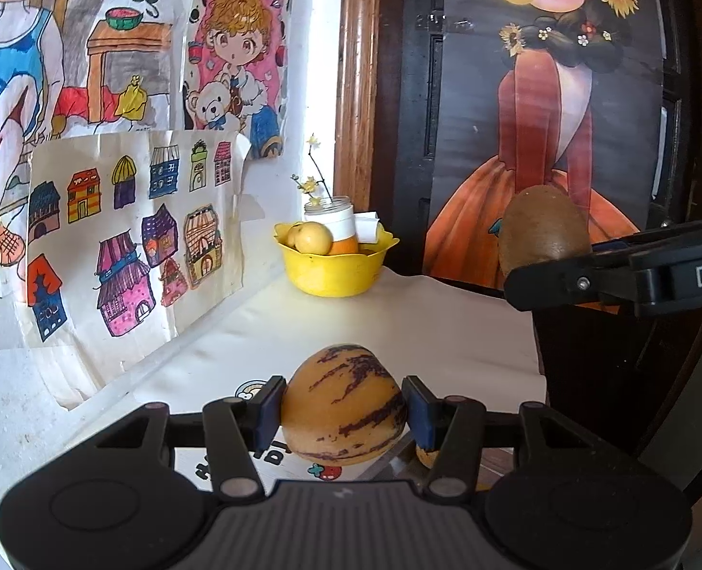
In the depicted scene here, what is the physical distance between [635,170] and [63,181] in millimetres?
1076

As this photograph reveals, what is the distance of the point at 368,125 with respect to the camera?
2.067ft

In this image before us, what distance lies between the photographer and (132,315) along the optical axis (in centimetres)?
35.5

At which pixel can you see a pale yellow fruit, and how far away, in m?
(314, 238), 0.529 m

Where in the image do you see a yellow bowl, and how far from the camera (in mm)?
[336,273], 565 mm

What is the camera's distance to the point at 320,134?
26.18 inches

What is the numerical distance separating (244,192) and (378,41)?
1.286 ft

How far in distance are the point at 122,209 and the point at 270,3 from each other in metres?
0.417

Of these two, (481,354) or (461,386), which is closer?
(461,386)

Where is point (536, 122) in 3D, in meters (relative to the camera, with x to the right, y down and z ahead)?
(0.443, -0.392, 0.703)

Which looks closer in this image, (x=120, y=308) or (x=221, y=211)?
(x=120, y=308)

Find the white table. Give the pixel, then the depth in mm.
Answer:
[436,330], 546 mm

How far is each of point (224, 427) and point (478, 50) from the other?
908mm

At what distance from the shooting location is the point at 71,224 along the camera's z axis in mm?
256

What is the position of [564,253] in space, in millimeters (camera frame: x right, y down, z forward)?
(90, -14, 131)

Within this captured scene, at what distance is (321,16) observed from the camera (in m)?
0.561

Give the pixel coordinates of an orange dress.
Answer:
(547, 124)

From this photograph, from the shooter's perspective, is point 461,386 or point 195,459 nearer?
point 195,459

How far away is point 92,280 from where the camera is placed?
295 millimetres

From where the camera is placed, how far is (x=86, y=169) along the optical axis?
0.832 feet

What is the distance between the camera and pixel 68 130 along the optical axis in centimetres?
23.0
